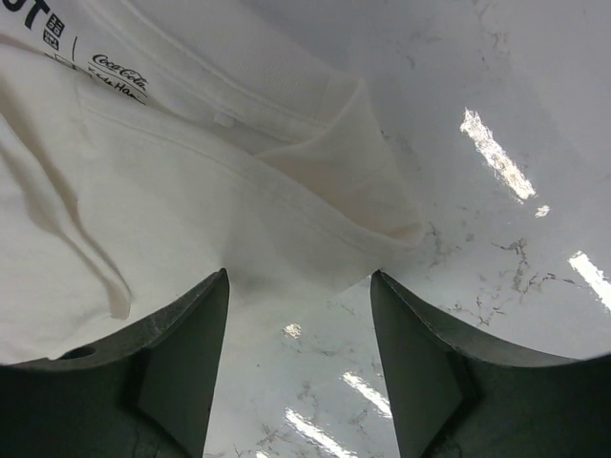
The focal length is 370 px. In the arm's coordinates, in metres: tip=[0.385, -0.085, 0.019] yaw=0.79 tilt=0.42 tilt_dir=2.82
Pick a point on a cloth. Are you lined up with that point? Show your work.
Cloth: at (189, 147)
Spot straight below the gripper: (299, 281)
Gap right in the picture: about -0.037 m
Gap up in the picture: about 0.054 m
Picture right, in the arm's axes = (cos(yaw), sin(yaw)) = (cos(0.79), sin(0.79)) = (0.704, 0.710)
Picture up, in the arm's axes = (-sin(yaw), cos(yaw)) = (-0.710, 0.704)
Move = gap right * picture right + gap up * picture up = -0.037 * (0.704, 0.710) + 0.054 * (-0.710, 0.704) = (-0.064, 0.012) m
Target = tip + move = (0.385, -0.085) + (-0.064, 0.012) = (0.321, -0.073) m
Length of the move = sqrt((-0.064)^2 + 0.012^2) = 0.065 m
Lined up (within 0.02 m)? 0.065 >= 0.02, so no
